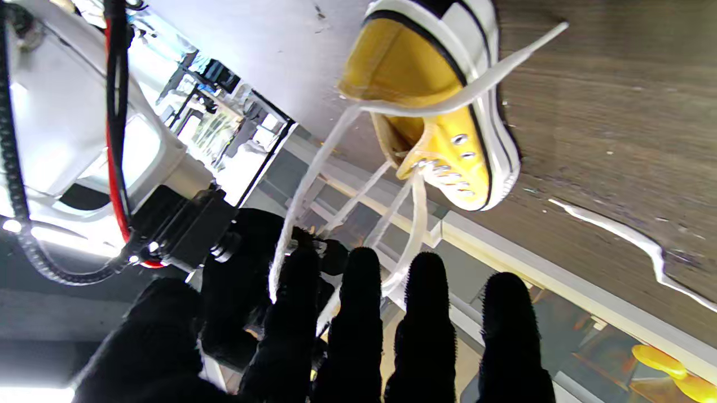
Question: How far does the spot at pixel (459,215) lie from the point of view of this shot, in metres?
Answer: approximately 0.640 metres

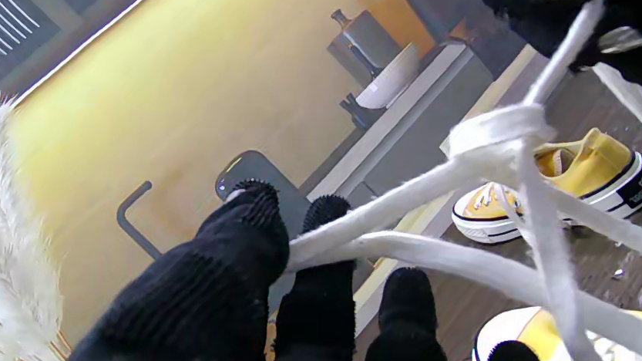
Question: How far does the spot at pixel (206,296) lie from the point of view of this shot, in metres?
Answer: approximately 0.069 metres

